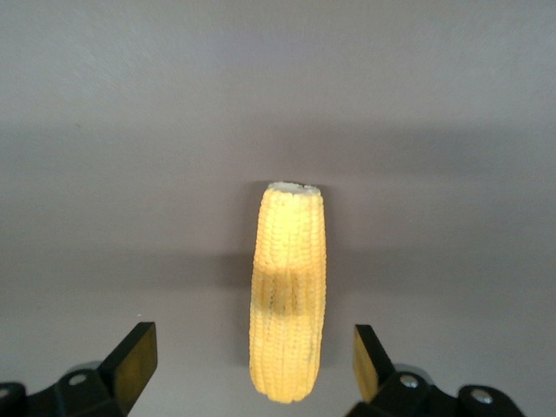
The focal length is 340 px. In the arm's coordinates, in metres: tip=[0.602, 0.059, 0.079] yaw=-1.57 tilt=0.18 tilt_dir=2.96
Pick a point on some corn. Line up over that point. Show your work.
Corn: at (288, 282)
Where the gripper would land: (263, 289)
Offset right in the picture ~ 0.016 m
Offset up in the picture ~ 0.006 m
Picture right, in the arm's axes = (cos(yaw), sin(yaw)) = (cos(-1.57), sin(-1.57)) = (0.001, -1.000)
Picture up, in the arm's axes = (-sin(yaw), cos(yaw)) = (1.000, 0.001)
Move = offset right * picture right + offset up * picture up = 0.016 * (0.001, -1.000) + 0.006 * (1.000, 0.001) = (0.006, -0.016) m
Target = tip + move = (0.602, 0.059) + (0.006, -0.016) = (0.608, 0.043) m
Distance to move = sqrt(0.006**2 + (-0.016)**2) = 0.017 m
Already lined up (within 0.02 m)? 0.017 < 0.02, so yes
